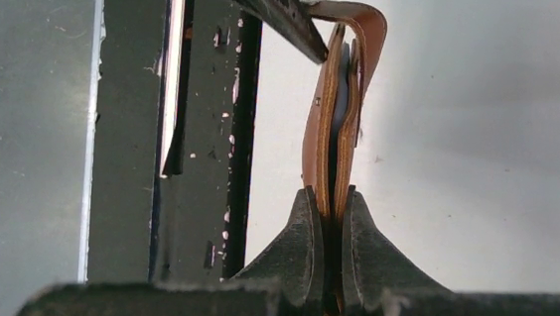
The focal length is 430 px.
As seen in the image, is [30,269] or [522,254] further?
[30,269]

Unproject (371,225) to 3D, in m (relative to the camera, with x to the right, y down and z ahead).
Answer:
(0.023, 0.017, 0.106)

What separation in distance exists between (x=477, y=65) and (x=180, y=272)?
0.805ft

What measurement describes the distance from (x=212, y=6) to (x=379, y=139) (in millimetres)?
152

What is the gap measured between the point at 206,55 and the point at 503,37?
197mm

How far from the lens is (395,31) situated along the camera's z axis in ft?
0.84

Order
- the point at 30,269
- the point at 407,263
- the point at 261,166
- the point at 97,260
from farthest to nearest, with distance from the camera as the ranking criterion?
the point at 30,269, the point at 97,260, the point at 261,166, the point at 407,263

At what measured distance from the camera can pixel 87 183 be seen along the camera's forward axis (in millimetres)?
351

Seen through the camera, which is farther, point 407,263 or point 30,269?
point 30,269

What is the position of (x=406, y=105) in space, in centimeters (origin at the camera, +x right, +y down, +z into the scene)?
(7.8, -3.2, 25.5)

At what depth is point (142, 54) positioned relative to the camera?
1.078 ft

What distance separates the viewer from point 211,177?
0.31 meters

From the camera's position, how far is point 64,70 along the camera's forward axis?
1.182ft

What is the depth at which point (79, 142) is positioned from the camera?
13.96 inches

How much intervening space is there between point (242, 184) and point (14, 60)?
231 mm

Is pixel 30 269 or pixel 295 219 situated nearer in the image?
pixel 295 219

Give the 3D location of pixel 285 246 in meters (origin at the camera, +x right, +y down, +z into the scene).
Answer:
(0.002, 0.019, 0.094)

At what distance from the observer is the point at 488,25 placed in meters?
0.23

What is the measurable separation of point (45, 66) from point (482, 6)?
333 mm

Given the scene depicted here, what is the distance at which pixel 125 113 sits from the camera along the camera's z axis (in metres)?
0.34

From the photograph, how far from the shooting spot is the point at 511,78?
0.23 metres

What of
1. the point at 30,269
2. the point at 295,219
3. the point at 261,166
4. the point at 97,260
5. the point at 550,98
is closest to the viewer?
the point at 295,219

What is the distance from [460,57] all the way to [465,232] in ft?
0.34
